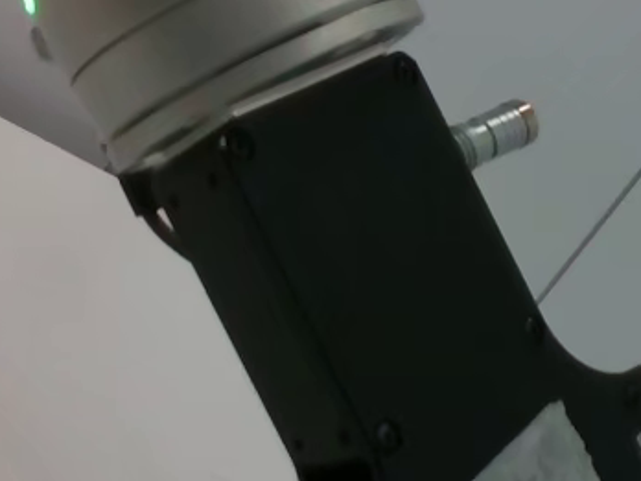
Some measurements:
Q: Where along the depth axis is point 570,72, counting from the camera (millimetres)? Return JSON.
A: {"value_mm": 550}
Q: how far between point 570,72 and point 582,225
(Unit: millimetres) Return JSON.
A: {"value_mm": 86}
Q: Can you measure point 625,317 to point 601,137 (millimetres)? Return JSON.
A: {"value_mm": 94}
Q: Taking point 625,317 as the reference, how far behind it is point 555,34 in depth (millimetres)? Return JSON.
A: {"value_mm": 86}
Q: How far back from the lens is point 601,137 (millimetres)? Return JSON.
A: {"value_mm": 522}
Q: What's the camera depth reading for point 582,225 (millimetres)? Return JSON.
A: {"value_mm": 512}
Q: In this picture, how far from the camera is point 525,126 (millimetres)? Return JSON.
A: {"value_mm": 145}
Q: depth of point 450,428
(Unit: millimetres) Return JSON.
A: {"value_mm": 122}
